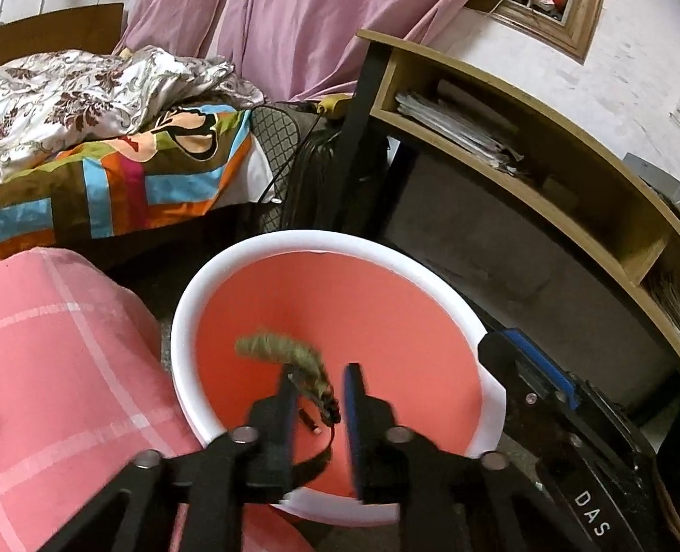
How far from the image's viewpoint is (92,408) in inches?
4.81

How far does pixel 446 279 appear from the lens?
3.128 feet

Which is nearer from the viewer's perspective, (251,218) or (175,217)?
(175,217)

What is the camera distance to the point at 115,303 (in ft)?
0.745

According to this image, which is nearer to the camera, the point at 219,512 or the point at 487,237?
the point at 219,512

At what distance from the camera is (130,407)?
14.4cm

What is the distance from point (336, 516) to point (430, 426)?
0.551 ft

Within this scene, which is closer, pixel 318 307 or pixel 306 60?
pixel 318 307

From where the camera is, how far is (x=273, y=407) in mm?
89

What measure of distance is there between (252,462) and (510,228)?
88.4 centimetres

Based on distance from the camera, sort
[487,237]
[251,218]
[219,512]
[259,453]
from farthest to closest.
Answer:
1. [487,237]
2. [251,218]
3. [259,453]
4. [219,512]

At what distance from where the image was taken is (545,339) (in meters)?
0.814

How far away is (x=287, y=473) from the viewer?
6.6cm

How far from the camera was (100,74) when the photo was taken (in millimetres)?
630

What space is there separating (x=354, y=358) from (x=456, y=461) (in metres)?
0.314

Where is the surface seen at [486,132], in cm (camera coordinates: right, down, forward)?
(26.2, -25.5, 48.0)

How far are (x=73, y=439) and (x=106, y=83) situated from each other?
1.025m

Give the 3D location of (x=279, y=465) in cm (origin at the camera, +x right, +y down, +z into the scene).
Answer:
(-1.4, 4.7, 6.8)

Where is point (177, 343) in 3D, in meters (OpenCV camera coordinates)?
(-0.107, 0.044, 0.187)

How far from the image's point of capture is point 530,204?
0.423 metres

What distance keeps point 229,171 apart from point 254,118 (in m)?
0.155

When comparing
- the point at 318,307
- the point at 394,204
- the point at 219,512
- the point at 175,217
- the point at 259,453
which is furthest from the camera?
the point at 394,204

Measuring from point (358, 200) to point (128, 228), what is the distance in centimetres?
54.7
